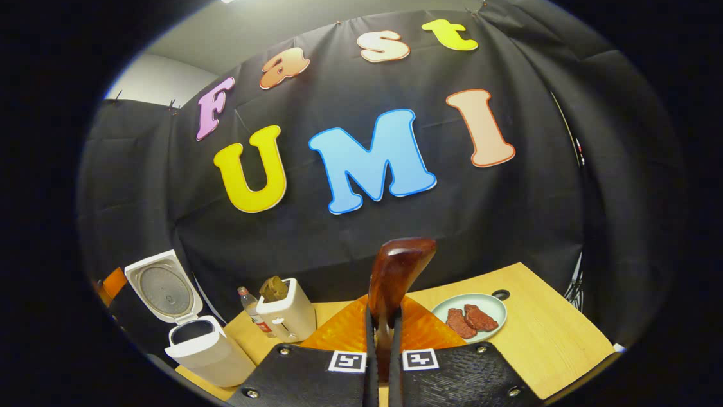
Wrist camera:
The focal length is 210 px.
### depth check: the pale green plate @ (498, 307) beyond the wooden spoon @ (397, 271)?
Yes

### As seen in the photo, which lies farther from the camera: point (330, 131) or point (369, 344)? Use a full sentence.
Between point (330, 131) and point (369, 344), the one lying at greater depth is point (330, 131).

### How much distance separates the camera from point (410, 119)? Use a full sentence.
The distance from the camera to point (410, 119) is 61.4 centimeters.

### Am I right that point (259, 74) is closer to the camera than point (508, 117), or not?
No

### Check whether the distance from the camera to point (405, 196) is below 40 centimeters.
No

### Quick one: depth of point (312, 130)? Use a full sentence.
Looking through the camera, point (312, 130) is about 67.4 centimeters away.

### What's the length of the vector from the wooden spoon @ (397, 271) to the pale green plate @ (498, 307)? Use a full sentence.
Measured point to point, the wooden spoon @ (397, 271) and the pale green plate @ (498, 307) are 50.4 centimeters apart.

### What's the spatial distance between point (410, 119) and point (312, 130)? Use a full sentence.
Measured in 3D, the distance from point (410, 119) to point (312, 130) is 33.9 centimeters.

